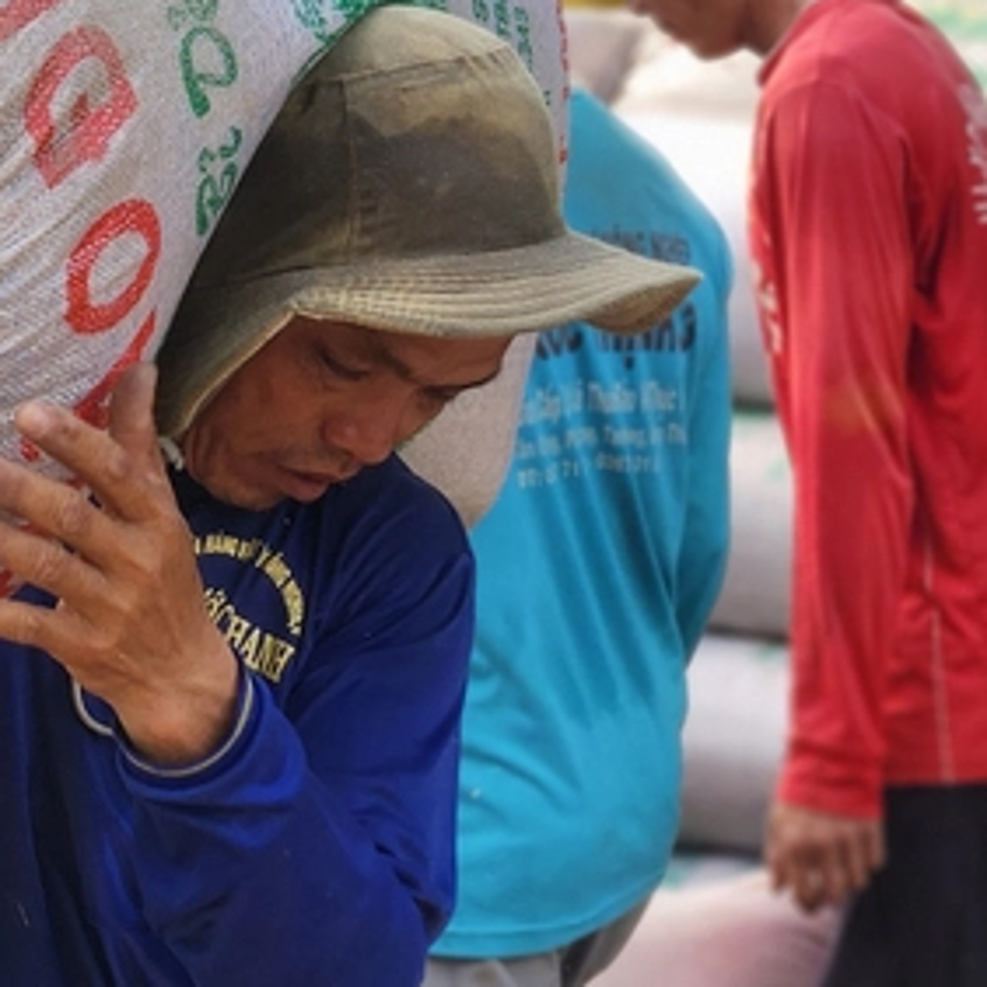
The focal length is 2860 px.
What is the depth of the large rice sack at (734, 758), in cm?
361.7
